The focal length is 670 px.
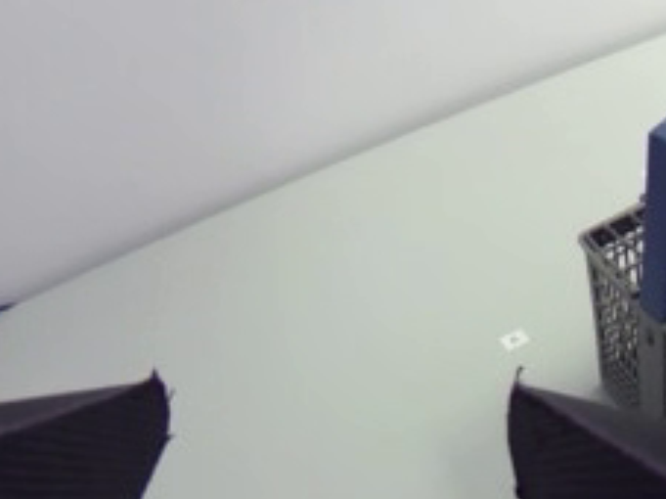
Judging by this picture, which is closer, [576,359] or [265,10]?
[576,359]

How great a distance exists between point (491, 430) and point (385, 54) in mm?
477

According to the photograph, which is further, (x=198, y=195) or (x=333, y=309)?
(x=198, y=195)

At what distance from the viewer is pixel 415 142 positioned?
0.75m

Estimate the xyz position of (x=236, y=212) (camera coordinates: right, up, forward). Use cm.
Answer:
(-11.0, 4.1, 75.1)

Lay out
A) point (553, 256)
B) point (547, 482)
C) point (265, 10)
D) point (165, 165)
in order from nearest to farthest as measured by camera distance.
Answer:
point (547, 482), point (553, 256), point (265, 10), point (165, 165)

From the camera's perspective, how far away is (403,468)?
0.40m

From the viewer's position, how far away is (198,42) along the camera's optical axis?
2.215 ft

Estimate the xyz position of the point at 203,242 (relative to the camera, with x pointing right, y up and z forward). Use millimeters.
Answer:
(-142, 8, 723)

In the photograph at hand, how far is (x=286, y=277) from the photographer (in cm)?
61.4

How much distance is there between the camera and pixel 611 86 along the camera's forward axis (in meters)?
0.71

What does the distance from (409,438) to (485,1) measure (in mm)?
537

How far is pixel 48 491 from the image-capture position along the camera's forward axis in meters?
0.07

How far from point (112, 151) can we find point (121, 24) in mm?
142

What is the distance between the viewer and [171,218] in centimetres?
76.9

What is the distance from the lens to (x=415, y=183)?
677 mm

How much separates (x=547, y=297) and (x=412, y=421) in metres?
0.14

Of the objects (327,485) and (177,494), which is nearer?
(327,485)

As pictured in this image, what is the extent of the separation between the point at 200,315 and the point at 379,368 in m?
0.20

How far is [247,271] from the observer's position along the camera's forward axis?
0.64 meters

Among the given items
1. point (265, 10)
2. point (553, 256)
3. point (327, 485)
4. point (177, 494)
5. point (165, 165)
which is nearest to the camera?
point (327, 485)

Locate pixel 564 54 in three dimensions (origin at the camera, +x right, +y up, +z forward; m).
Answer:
(0.296, 0.250, 0.791)

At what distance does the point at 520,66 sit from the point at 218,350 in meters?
0.51
